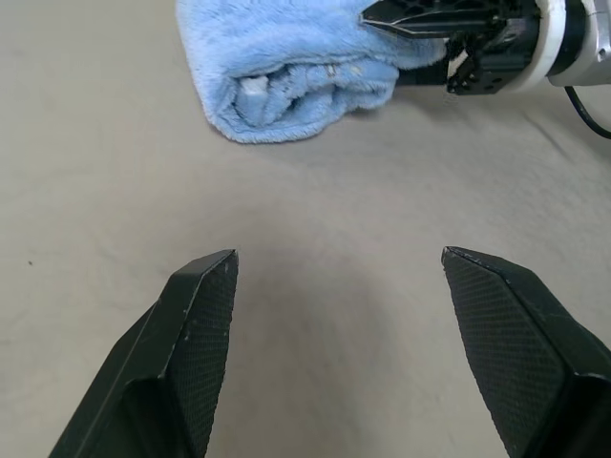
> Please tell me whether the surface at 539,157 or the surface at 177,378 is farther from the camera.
the surface at 539,157
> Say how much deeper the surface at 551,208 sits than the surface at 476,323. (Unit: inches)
around 7.6 in
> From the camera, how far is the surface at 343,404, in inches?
around 6.5 in
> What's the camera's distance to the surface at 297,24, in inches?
around 8.1 in
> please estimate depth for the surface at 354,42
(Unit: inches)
around 8.2 in
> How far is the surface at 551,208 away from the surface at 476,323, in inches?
around 9.7 in
